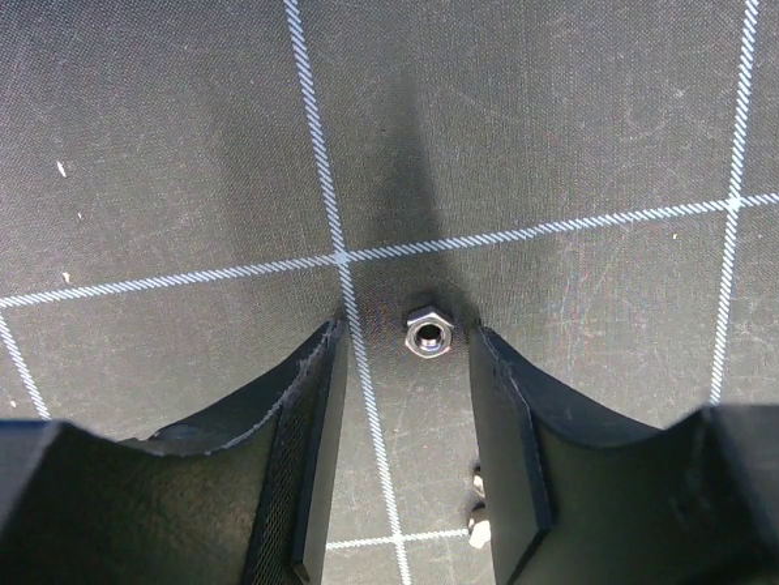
- For this frame, decide whether the end effector is aligned with the small silver nut at 431,327 to within 0.7in.
A) Yes
B) No
- A) Yes
